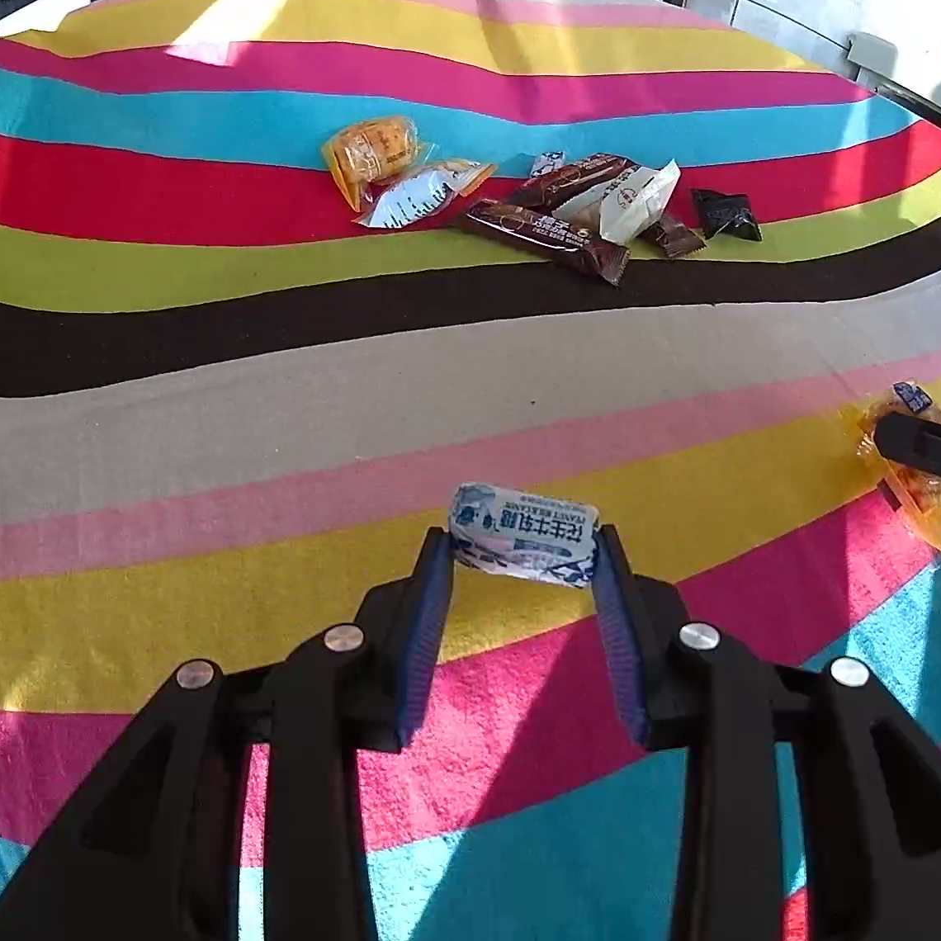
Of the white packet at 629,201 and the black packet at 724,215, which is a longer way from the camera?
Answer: black packet
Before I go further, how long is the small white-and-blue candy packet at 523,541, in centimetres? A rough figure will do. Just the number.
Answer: 3
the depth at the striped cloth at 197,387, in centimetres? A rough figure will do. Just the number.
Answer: 16
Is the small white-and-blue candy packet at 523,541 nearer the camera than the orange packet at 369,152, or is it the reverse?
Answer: small white-and-blue candy packet
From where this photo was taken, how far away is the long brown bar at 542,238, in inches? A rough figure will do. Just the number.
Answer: 10
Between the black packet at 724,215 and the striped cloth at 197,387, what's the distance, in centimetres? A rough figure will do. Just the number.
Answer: 33
